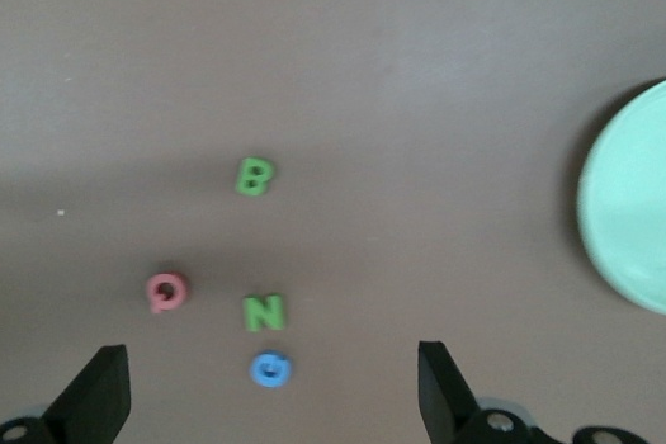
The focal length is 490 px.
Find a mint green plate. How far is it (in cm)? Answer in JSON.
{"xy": [642, 208], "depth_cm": 40.4}
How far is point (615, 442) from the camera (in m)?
0.093
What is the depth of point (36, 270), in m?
0.444
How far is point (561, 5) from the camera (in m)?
0.391
